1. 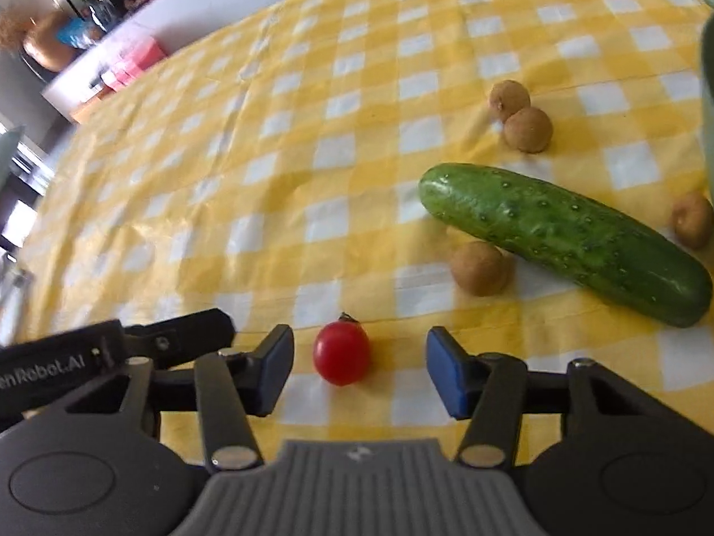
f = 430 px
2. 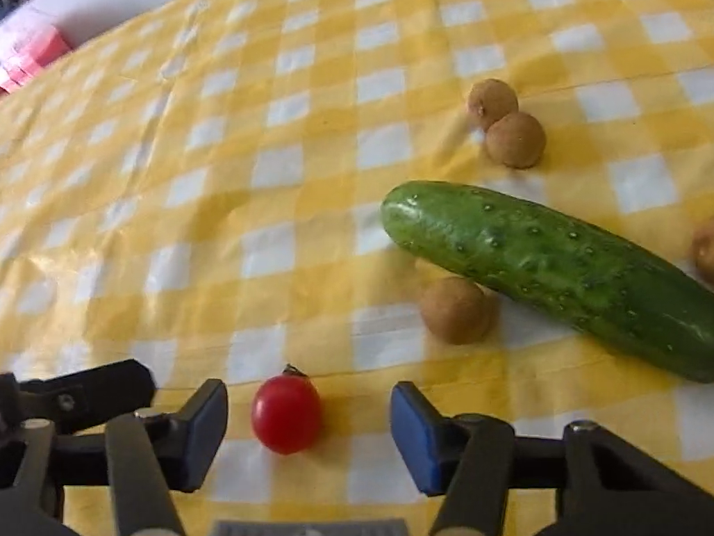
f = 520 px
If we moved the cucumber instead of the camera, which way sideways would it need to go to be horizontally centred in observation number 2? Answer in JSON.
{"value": "left"}

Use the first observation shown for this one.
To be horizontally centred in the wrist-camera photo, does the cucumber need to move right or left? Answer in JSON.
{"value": "left"}

